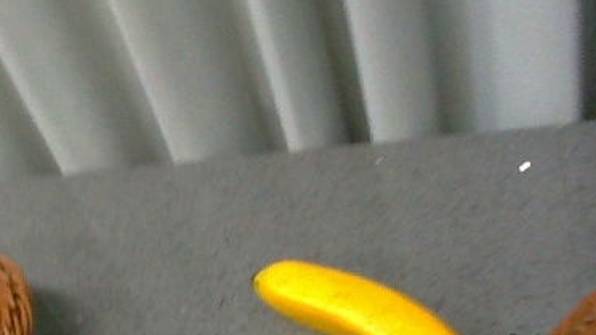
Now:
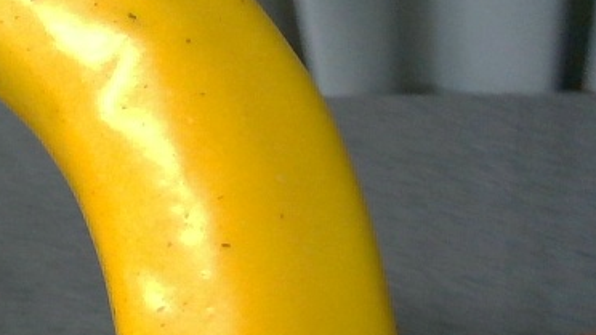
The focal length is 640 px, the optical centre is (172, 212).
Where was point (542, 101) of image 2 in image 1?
[574, 128]
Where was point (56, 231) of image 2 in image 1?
[157, 265]
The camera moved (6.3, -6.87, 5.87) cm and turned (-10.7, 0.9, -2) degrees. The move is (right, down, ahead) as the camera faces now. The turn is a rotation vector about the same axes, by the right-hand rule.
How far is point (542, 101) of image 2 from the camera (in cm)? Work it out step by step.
Match in image 1: (574, 128)
Lens distortion: small
With the camera's turn undone = (574, 128) rotated by (10.7, -0.9, 2) degrees = (581, 18)
Disparity in y = 18 − 101 = -83 px
Pixels from centre = 18 − 212 = -194 px
Depth = (focal length × move down − pixels from centre × move ahead) ÷ disparity = (640 × (-6.87) − (-194) × 5.87) ÷ (-83) = (-4396.8 − (-1138.78)) ÷ (-83) = -3258.02 ÷ (-83) = 39.3 cm
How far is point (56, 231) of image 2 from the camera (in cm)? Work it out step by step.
Match in image 1: (157, 265)
Lens distortion: small
With the camera's turn undone = (157, 265) rotated by (10.7, -0.9, 2) degrees = (147, 144)
Disparity in x = 147 − 56 = 91 px
Pixels from centre = 147 − 172 = -25 px
Depth = (focal length × move right − pixels from centre × move ahead) ÷ disparity = (640 × 6.3 − (-25) × 5.87) ÷ 91 = (4032 − (-146.75)) ÷ 91 = 4178.75 ÷ 91 = 45.9 cm
